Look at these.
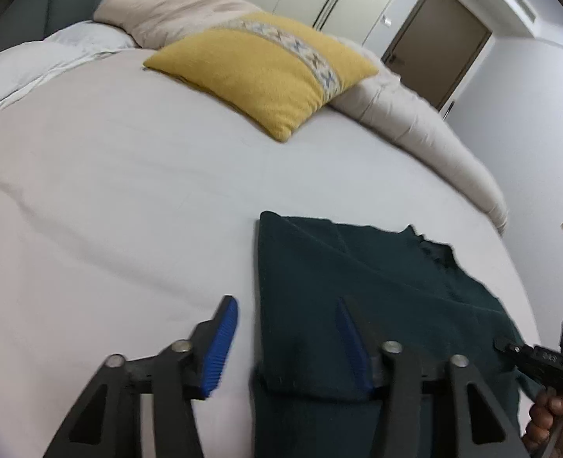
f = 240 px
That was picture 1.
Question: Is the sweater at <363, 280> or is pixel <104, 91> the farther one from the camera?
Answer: pixel <104, 91>

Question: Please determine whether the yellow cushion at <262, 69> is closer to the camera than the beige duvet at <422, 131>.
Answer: yep

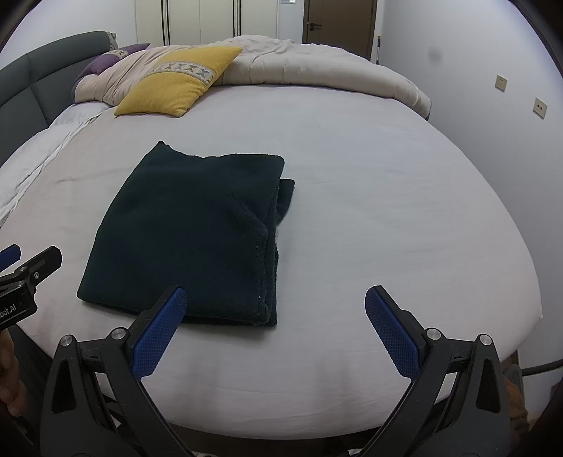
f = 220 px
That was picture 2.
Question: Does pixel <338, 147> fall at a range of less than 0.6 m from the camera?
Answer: yep

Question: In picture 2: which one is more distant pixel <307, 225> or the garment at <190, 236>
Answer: pixel <307, 225>

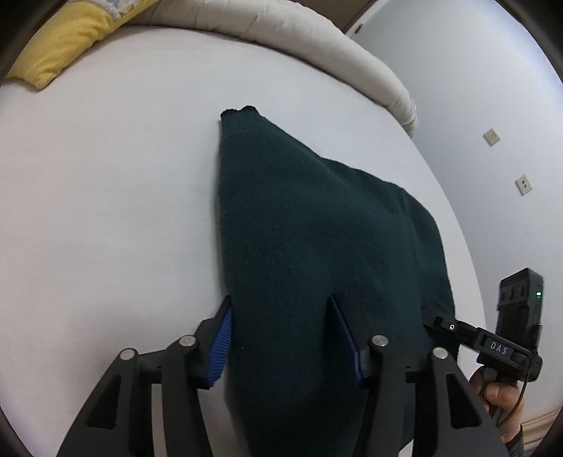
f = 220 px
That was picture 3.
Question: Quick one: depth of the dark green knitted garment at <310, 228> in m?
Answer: around 0.130 m

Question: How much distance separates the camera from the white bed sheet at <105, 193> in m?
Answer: around 0.101 m

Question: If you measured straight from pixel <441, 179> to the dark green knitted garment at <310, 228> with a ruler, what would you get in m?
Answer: around 1.275 m

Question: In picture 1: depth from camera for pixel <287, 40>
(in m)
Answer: around 0.379 m

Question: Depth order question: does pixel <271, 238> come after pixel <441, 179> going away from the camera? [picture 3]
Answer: nope

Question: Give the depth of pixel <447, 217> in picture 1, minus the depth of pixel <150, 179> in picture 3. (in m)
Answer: 0.328 m

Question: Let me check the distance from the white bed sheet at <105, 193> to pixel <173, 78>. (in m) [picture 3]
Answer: around 0.177 m

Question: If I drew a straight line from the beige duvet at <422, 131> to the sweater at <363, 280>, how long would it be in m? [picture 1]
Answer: around 0.584 m

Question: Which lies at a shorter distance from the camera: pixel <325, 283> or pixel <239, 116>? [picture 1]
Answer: pixel <325, 283>

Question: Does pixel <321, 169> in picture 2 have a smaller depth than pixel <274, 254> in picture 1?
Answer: nope

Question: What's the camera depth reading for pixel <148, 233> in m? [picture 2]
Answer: around 0.199 m

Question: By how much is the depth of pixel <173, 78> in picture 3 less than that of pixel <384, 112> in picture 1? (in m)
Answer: 0.380 m

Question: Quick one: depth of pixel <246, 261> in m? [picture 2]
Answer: around 0.183 m

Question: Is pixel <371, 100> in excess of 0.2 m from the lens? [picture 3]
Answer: yep

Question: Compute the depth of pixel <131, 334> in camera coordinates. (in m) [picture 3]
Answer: around 0.081 m

